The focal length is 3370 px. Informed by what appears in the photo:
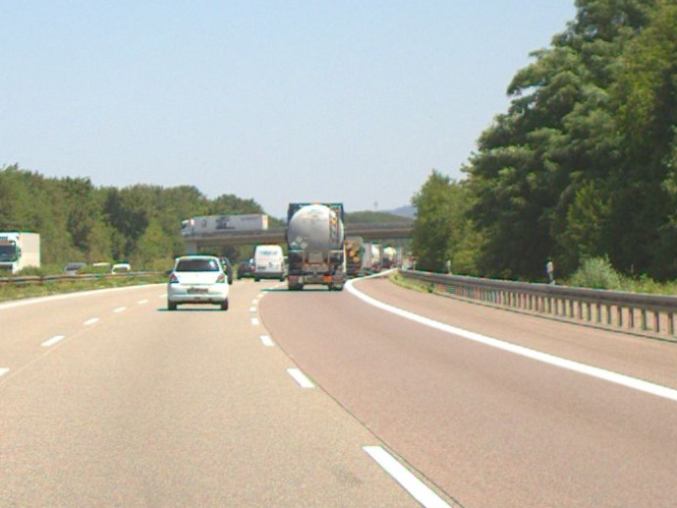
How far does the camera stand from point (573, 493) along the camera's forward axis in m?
21.1

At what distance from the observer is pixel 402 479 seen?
73.7 feet

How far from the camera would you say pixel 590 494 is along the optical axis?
69.9 feet

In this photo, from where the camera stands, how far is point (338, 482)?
2210cm

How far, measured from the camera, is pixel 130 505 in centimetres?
1993

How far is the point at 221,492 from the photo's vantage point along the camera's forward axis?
20925 millimetres
